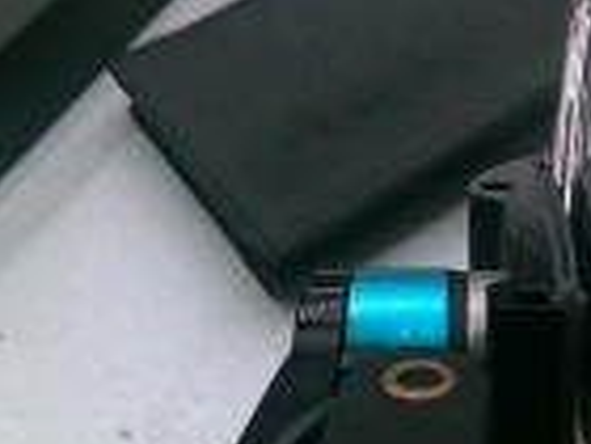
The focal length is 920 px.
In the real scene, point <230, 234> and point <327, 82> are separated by 47 millimeters, point to point.
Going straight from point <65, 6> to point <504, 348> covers 212 millimeters.
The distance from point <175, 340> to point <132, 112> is 68 millimeters.
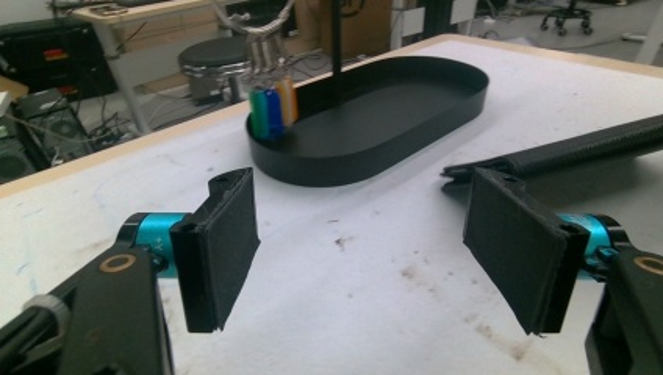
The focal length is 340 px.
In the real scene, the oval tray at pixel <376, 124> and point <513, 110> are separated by 158 millimeters, point to point.
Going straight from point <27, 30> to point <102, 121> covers 685 millimeters.
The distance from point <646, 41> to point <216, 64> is 2614 millimeters.
